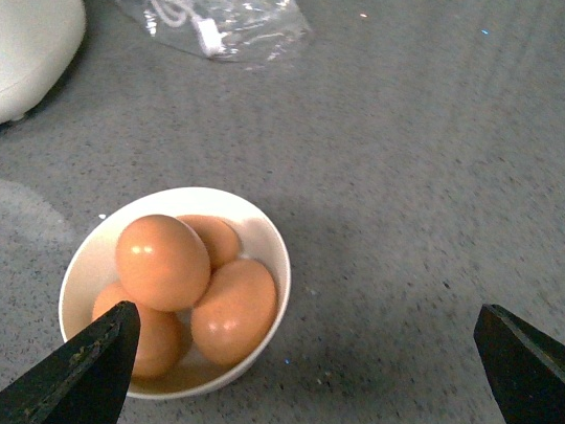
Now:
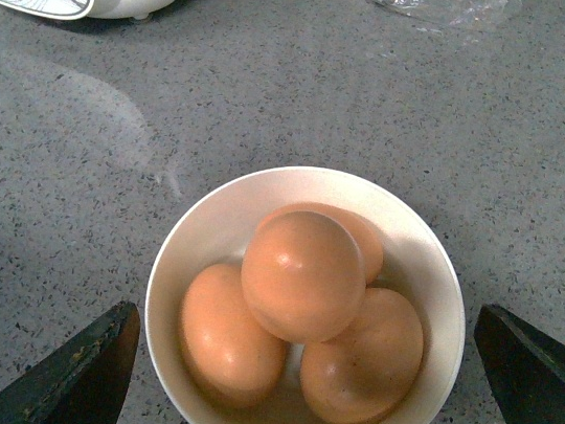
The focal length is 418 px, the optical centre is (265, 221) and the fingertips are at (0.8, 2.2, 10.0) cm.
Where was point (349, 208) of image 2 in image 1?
[205, 212]
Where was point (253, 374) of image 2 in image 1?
[153, 343]
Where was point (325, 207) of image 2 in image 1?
[186, 216]
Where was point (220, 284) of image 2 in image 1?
[115, 292]
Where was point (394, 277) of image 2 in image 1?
[248, 250]
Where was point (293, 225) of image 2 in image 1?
[141, 225]
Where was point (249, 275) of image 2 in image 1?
[120, 271]
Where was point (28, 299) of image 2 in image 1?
out of view
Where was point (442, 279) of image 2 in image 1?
[273, 239]
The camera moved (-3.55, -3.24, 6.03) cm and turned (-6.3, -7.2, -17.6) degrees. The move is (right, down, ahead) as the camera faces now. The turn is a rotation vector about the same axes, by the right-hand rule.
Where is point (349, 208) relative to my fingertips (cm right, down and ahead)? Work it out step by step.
Match in image 1: (205, 212)
Lens distortion: small
With the camera's turn undone = (205, 212) rotated by (6.3, 7.2, 17.6) degrees = (269, 157)
Parallax in x = 269 - 349 = -80 px
Pixels from centre = 269 - 265 = 4 px
Depth = (focal length × move right - pixels from centre × move ahead) / parallax = (418 × (-3.55) - 4 × 6.03) / (-80) = (-1483.9 - 24.12) / (-80) = -1508.02 / (-80) = 18.9 cm
Right of the camera = (x - centre x) × depth / focal length = (349 - 265) × 18.9 / 418 = 3.8 cm
Down from the camera = (y - centre y) × depth / focal length = (208 - 221) × 18.9 / 418 = -0.6 cm
Offset = (right, down, depth) - fingertips = (3.8, -0.6, 18.9) - (0.8, 2.2, 10.0) = (3.0, -2.8, 8.9) cm
Between the fingers? no
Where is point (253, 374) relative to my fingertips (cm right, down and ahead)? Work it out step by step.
Match in image 1: (153, 343)
Lens distortion: small
With the camera's turn undone = (153, 343) rotated by (6.3, 7.2, 17.6) degrees = (186, 263)
Parallax in y = 263 - 374 = -111 px
Pixels from centre = 263 - 221 = 42 px
Depth = (focal length × move down - pixels from centre × move ahead) / parallax = (418 × (-3.24) - 42 × 6.03) / (-111) = (-1354.32 - 253.26) / (-111) = -1607.58 / (-111) = 14.5 cm
Right of the camera = (x - centre x) × depth / focal length = (253 - 265) × 14.5 / 418 = -0.4 cm
Down from the camera = (y - centre y) × depth / focal length = (374 - 221) × 14.5 / 418 = 5.3 cm
Offset = (right, down, depth) - fingertips = (-0.4, 5.3, 14.5) - (0.8, 2.2, 10.0) = (-1.2, 3.1, 4.5) cm
Between the fingers? no
